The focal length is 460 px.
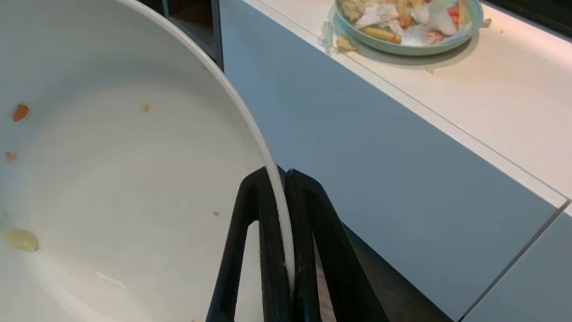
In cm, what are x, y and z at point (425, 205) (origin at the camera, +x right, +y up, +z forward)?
(18.0, -6.0, 61.1)

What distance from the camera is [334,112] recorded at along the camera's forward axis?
66.7 cm

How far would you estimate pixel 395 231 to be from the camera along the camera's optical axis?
692mm

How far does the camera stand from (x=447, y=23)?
65.8 centimetres

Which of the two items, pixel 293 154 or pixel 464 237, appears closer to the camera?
pixel 464 237

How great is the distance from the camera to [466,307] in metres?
0.649

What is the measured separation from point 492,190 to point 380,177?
166mm

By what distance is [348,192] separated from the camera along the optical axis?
29.15 inches

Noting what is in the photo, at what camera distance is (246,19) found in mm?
725

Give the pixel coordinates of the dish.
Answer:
(59,212)

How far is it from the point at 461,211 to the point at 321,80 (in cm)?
25.3

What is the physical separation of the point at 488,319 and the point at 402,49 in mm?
376

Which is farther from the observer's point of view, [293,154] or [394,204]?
[293,154]

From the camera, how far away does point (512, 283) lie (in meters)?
0.560

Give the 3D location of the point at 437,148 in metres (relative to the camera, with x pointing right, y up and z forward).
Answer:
(0.174, 0.012, 0.552)

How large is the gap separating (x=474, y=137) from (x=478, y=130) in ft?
0.041

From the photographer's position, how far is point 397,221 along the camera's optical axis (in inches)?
26.66
